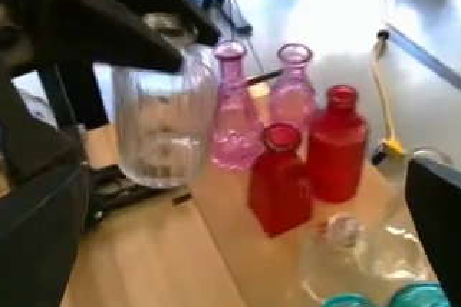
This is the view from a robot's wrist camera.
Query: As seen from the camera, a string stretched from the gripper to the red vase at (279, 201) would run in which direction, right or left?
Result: Right
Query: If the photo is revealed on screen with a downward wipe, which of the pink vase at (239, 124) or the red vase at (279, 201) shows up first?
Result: The pink vase
